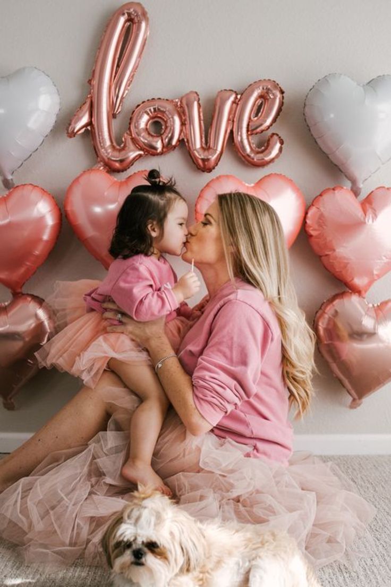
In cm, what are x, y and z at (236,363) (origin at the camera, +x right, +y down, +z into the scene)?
(11, 19, 157)

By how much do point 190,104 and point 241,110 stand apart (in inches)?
7.1

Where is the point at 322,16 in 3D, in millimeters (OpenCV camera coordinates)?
(470, -1027, 2215)

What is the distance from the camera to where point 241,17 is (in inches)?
86.6

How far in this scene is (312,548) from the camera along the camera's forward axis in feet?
5.09

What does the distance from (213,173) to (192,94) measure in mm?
291

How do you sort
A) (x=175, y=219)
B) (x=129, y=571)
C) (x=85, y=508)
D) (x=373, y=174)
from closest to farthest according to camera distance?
1. (x=129, y=571)
2. (x=85, y=508)
3. (x=175, y=219)
4. (x=373, y=174)

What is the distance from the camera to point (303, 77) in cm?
222

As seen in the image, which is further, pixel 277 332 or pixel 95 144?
pixel 95 144

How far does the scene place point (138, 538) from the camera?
1.10m

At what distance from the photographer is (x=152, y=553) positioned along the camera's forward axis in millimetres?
1100

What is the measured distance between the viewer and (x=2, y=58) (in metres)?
2.18

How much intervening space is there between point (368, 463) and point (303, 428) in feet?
0.93

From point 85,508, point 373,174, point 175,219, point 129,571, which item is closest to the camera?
point 129,571

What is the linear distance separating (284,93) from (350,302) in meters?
0.81

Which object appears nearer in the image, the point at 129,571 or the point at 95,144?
the point at 129,571

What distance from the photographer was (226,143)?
2.22 m

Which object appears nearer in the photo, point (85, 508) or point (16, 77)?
point (85, 508)

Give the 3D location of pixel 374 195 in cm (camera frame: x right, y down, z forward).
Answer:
(64, -35, 215)

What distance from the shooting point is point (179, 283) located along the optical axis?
1.88m

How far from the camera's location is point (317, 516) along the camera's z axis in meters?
1.62

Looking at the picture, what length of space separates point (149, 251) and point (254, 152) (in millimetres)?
592

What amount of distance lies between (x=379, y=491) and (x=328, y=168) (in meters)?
1.19
